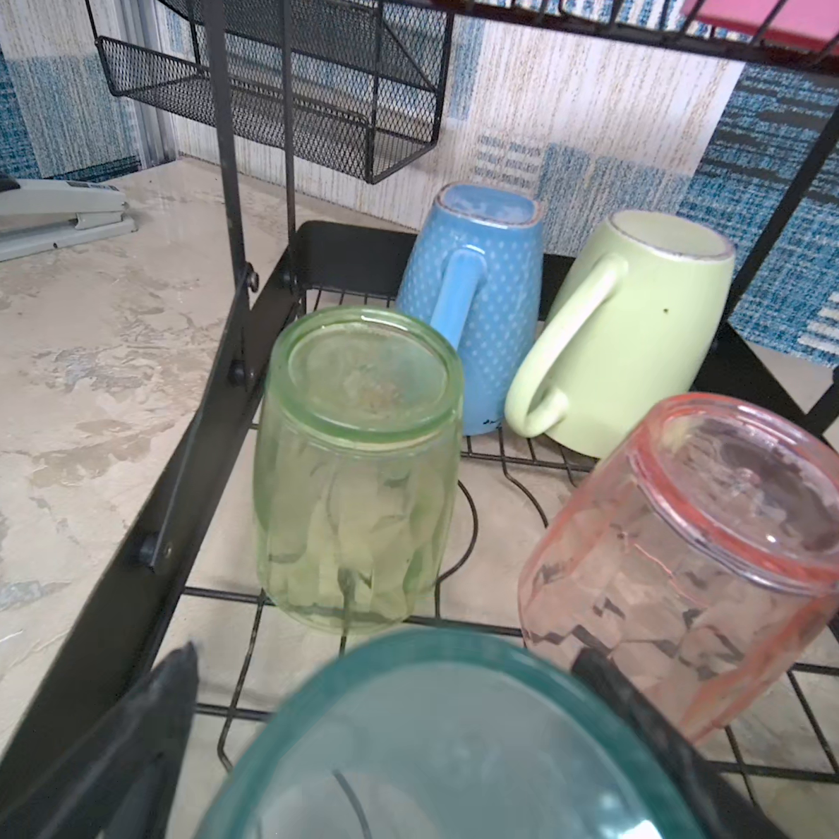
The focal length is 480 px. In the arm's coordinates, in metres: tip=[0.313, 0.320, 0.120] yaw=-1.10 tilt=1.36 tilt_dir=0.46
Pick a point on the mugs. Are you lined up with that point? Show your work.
Mugs: at (629, 329)
Spot straight below the gripper: (356, 836)
Offset right in the picture ≈ 0.112 m
Offset up in the picture ≈ 0.155 m
Picture right, in the arm's axes = (cos(yaw), sin(yaw)) = (cos(-1.10), sin(-1.10)) = (0.454, -0.891)
Picture up, in the arm's axes = (-sin(yaw), cos(yaw)) = (0.891, 0.454)
Move = offset right × picture right + offset up × picture up = 0.112 × (0.454, -0.891) + 0.155 × (0.891, 0.454) = (0.189, -0.029) m
New position = tip + move = (0.313, 0.320) + (0.189, -0.029) = (0.502, 0.291) m
Distance to move = √(0.189² + (-0.029)²) = 0.191 m
Lined up (within 0.02 m)? 0.191 ≥ 0.02, so no
